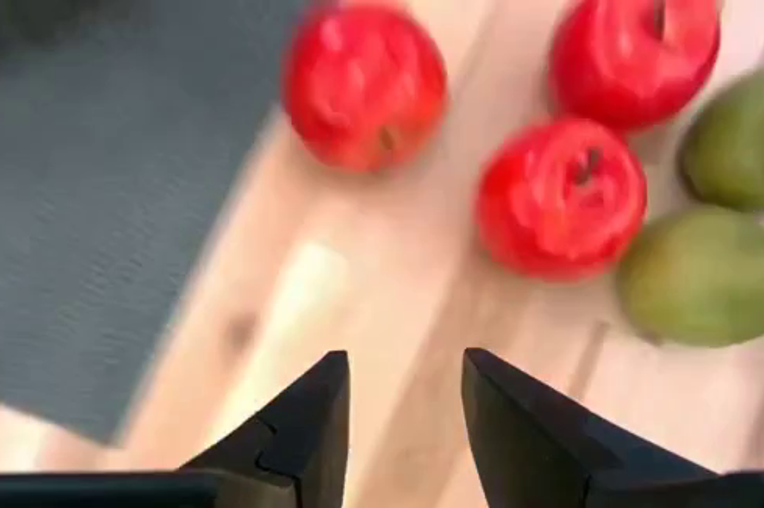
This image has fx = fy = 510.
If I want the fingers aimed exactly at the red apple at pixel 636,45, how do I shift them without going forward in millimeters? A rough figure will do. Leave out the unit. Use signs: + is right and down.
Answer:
(120, -81)
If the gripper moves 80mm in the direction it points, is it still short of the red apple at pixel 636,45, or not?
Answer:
Yes.
